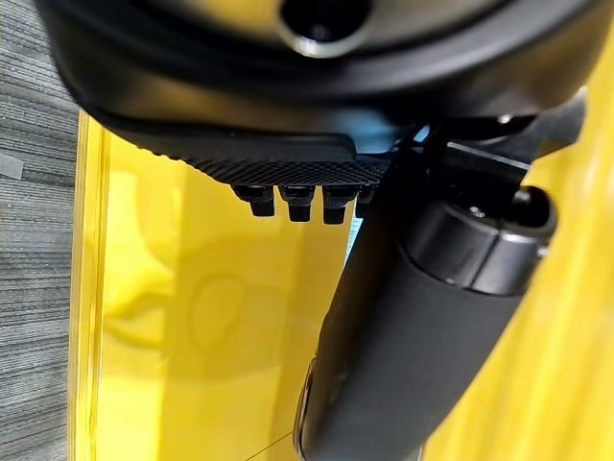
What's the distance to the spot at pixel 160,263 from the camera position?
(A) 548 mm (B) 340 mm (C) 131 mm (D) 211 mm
B
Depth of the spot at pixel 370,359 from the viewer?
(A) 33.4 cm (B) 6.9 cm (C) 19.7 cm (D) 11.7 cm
B
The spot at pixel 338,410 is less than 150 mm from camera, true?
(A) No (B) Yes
B
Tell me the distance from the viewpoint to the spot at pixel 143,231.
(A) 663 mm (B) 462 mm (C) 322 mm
C
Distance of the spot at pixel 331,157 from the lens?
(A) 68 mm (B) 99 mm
A
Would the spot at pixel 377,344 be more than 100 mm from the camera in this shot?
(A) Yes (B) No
B
